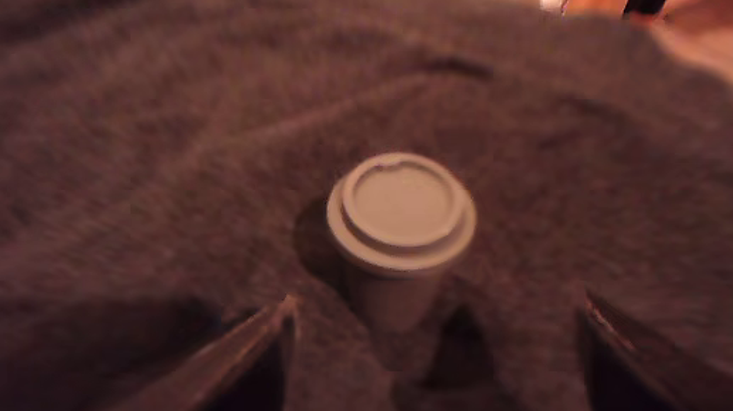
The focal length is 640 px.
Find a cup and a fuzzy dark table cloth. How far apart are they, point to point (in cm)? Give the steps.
Cup: at (400, 216), depth ~ 15.2 cm
Fuzzy dark table cloth: at (168, 92), depth ~ 23.5 cm
Offset in the image plane ~ 9.4 cm
Depth offset = 23.5 - 15.2 = 8.3 cm
Straight-line distance = sqrt(offset in the image plane**2 + depth offset**2) = sqrt(9.4**2 + 8.3**2) = 12.5 cm
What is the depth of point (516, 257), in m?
0.19
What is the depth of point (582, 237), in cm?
19.9
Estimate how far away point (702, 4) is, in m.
1.96
